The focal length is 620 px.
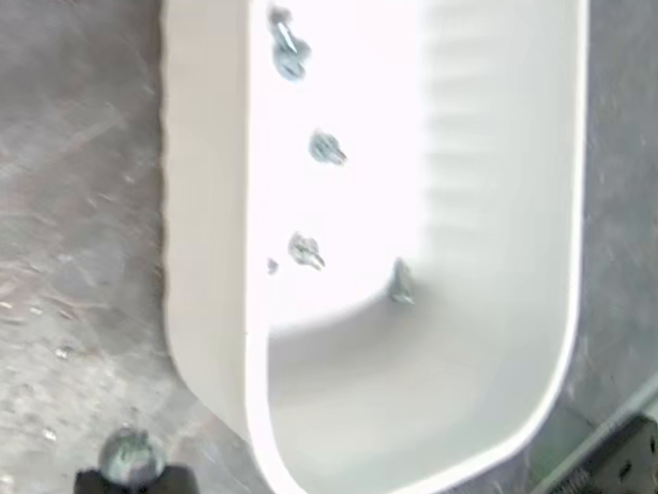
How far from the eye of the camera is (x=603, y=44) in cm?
42.8

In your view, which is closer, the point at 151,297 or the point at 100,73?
the point at 100,73

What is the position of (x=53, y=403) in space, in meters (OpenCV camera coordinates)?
(-0.090, 0.050, 0.197)

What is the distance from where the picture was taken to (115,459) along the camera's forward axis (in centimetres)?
9.0

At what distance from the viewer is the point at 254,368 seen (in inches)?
6.71

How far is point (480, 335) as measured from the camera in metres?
0.296

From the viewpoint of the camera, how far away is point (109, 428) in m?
0.214

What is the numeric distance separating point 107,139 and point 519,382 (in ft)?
0.594

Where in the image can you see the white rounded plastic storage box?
[202,101]

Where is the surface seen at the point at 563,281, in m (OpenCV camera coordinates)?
(0.082, 0.010, 0.281)

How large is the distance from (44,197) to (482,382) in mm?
186

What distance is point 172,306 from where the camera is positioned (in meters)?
0.212

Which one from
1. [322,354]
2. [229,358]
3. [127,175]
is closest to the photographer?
[229,358]

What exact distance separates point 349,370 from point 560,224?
9.6 cm

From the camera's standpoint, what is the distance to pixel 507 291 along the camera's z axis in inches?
11.53

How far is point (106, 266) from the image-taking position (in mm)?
204

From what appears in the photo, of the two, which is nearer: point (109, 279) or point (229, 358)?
point (229, 358)

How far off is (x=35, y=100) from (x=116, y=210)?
0.150 feet
